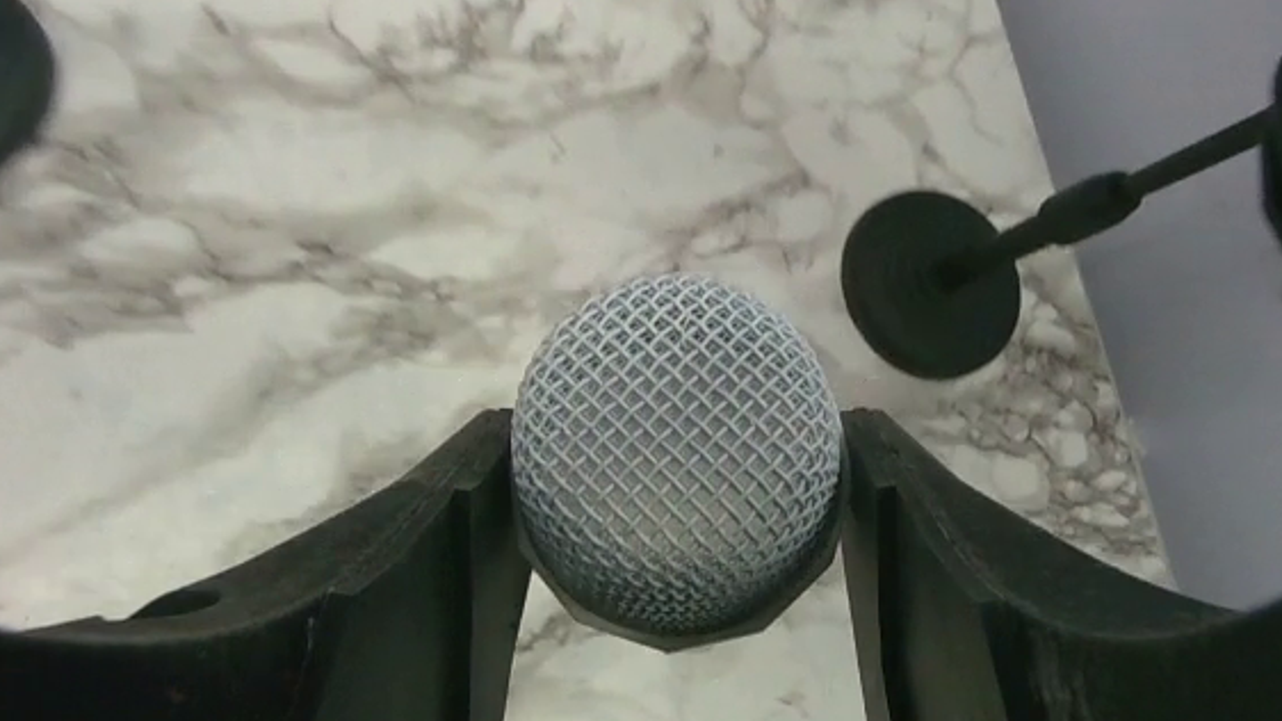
The microphone at (x=676, y=420) — how wide is it in reality? A rough figure will do.
Answer:
roughly 4 cm
From the camera, how far is the microphone at (x=676, y=420)? A rough figure will do.
Answer:
I'd estimate 12 cm.
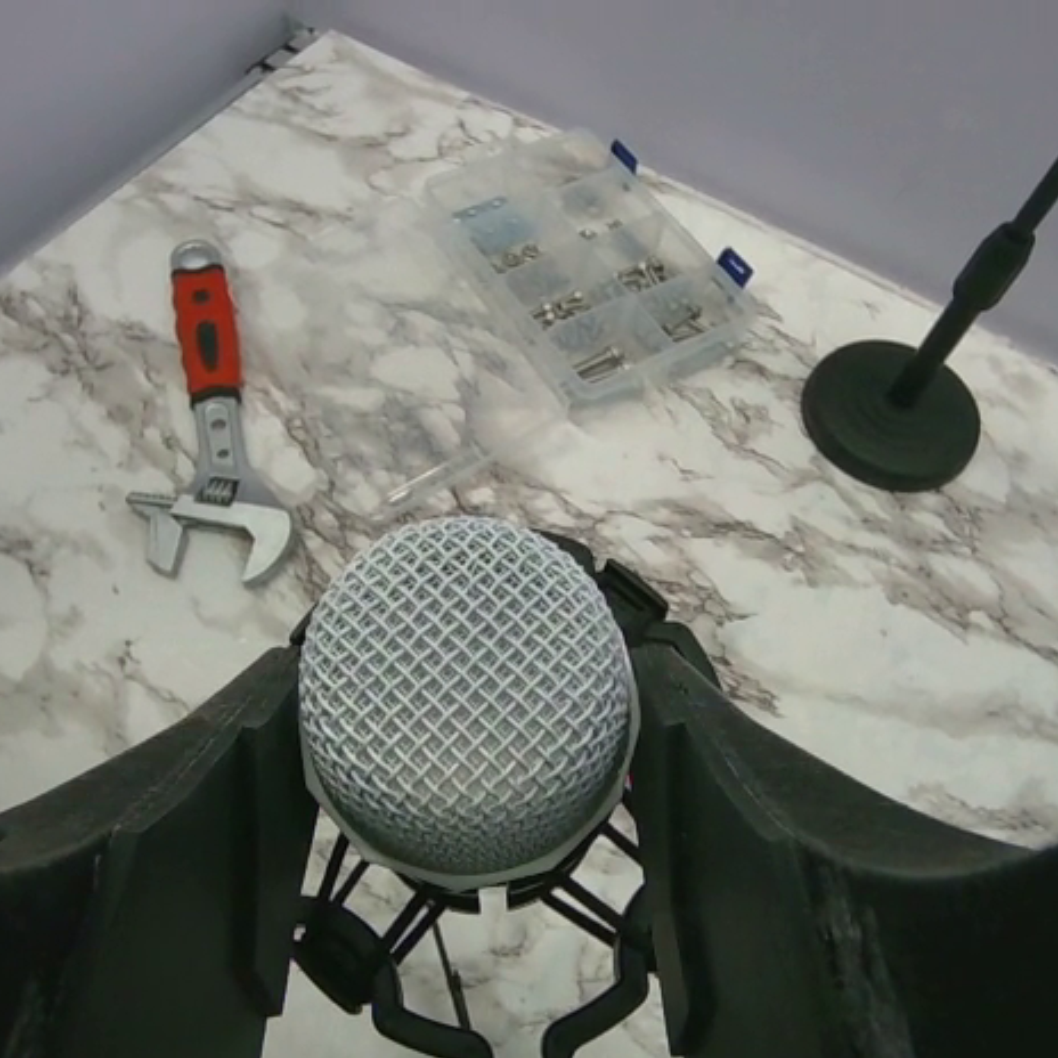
From the camera, how far is the microphone at (x=468, y=696)? A rough figure will do.
Answer:
I'd estimate 12 cm.
